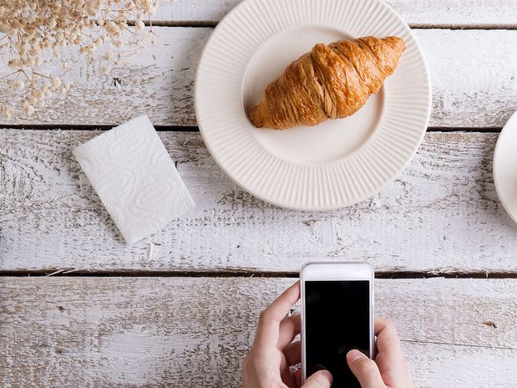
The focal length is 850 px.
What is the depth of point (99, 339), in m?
0.83
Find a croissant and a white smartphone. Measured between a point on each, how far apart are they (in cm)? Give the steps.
Croissant: pixel (327, 83), depth ≈ 76.7 cm
White smartphone: pixel (336, 324), depth ≈ 76.0 cm
Difference across the image ≈ 21.8 cm
Depth difference = 76.7 - 76.0 = 0.7 cm
Distance = sqrt(difference across the image^2 + depth difference^2) = sqrt(21.8^2 + 0.7^2) = 21.8 cm
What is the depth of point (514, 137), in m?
0.82
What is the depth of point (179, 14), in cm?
83.8
